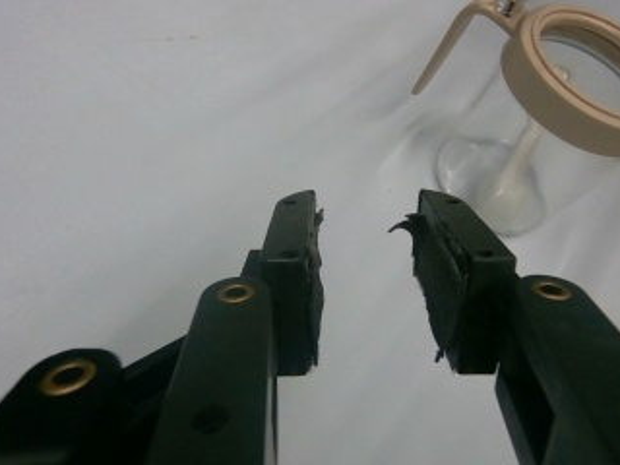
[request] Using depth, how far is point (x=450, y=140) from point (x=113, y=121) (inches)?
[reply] Around 7.8in
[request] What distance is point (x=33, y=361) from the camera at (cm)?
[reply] Around 16.7cm
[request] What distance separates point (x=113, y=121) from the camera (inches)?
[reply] Around 8.9in
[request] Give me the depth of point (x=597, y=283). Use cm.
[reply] Around 23.4cm
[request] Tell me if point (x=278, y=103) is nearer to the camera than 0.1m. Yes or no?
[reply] No
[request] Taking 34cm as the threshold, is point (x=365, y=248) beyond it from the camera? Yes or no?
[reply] No
